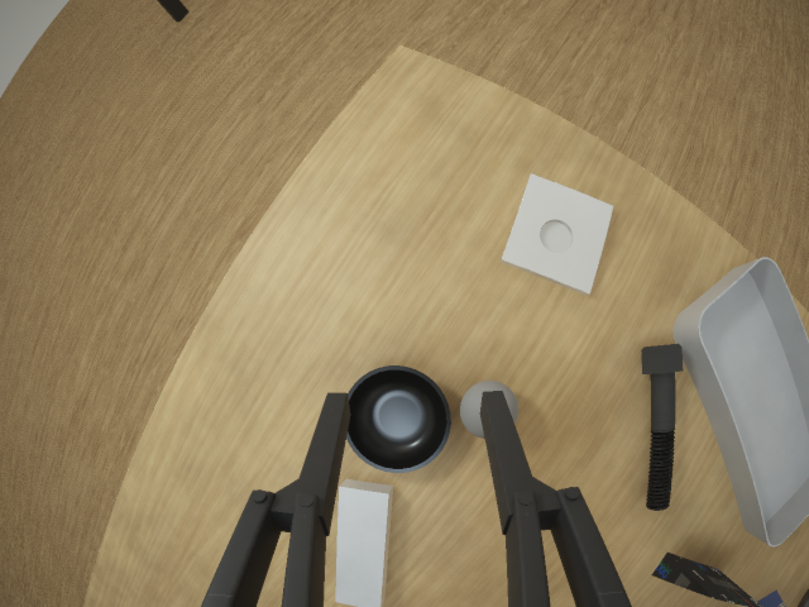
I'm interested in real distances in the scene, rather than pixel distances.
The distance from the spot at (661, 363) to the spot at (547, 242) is 12 cm.
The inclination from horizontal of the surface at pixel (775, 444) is 0 deg.
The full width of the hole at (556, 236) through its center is 3 cm.
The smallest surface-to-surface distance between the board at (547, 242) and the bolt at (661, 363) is 6 cm.
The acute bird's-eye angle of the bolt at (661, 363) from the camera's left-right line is 88 deg.
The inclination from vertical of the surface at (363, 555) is 90 deg.
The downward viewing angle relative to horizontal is 78 deg.
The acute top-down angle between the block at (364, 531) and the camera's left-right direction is 86 deg.
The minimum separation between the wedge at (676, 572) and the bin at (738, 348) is 4 cm.
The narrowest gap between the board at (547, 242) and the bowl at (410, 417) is 10 cm.
